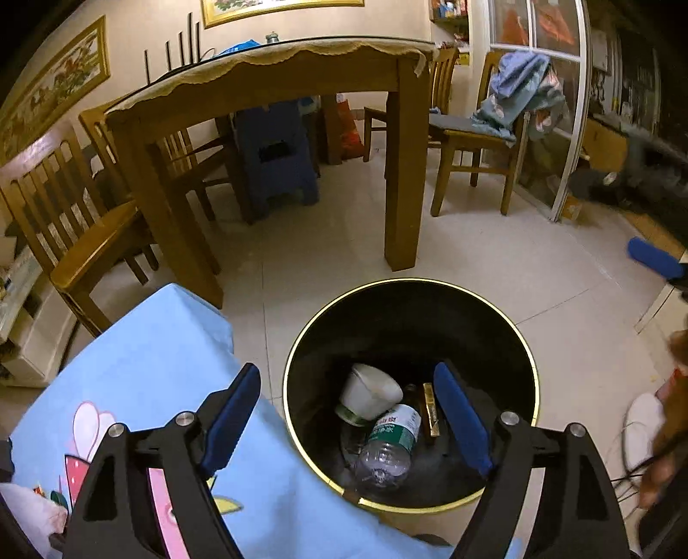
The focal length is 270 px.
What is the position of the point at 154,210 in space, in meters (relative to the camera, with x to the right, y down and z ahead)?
(-0.515, -0.234, 0.547)

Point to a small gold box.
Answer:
[431, 409]

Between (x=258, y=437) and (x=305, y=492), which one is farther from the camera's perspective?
(x=258, y=437)

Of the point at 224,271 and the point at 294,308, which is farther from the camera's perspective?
the point at 224,271

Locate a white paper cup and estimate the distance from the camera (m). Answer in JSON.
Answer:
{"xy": [372, 391], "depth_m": 0.332}

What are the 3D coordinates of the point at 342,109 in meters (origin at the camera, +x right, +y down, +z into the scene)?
(-0.019, -1.347, 1.555)

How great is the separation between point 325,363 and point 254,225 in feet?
3.732

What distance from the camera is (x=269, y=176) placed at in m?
1.136

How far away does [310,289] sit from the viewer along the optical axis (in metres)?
0.914

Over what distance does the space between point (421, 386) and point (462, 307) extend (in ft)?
0.552

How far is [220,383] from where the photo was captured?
0.625 feet

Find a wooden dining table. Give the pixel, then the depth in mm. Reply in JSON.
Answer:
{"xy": [275, 82], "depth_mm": 423}

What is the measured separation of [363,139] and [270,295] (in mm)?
1559

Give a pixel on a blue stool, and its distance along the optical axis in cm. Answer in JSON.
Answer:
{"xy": [275, 155], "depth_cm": 112.7}

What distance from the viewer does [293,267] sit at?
1.001 meters

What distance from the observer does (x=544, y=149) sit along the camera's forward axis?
1.026m

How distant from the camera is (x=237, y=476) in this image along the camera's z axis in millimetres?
139

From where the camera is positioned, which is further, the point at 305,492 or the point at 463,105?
the point at 463,105

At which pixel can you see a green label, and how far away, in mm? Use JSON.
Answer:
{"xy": [389, 443], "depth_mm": 276}

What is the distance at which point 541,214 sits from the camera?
1208 mm

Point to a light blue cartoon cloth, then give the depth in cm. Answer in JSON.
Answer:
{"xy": [142, 366], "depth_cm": 19.9}

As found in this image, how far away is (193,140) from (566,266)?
238.5 cm

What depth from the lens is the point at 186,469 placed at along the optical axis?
47mm
